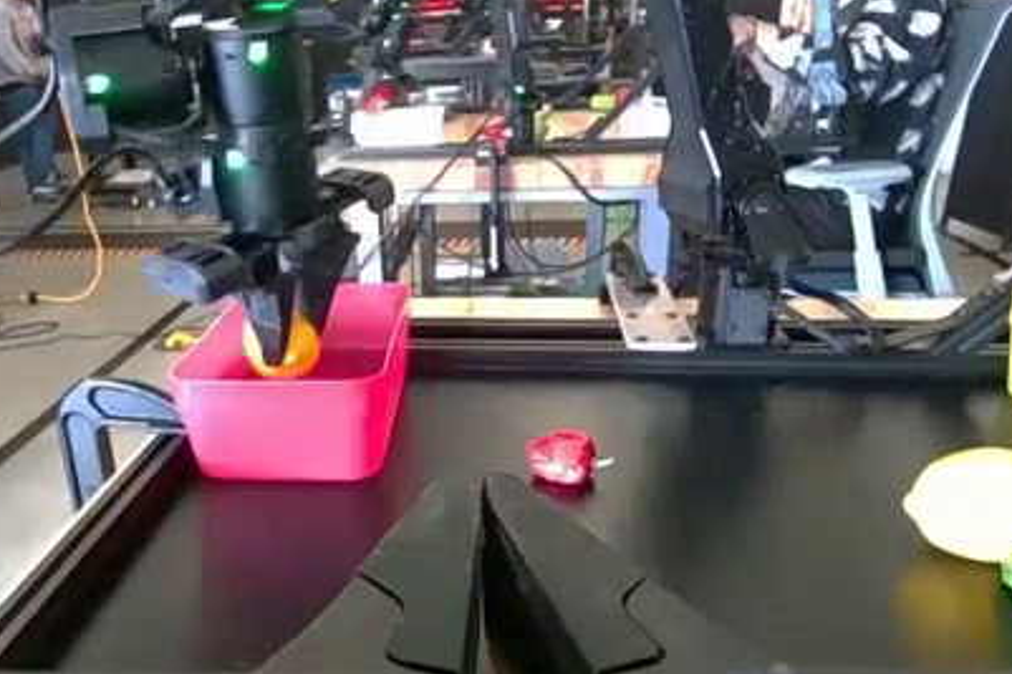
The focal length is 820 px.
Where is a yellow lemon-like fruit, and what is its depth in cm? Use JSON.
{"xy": [995, 506], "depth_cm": 36.9}
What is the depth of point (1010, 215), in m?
3.19
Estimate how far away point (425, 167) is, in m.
1.63
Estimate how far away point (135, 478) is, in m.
0.47
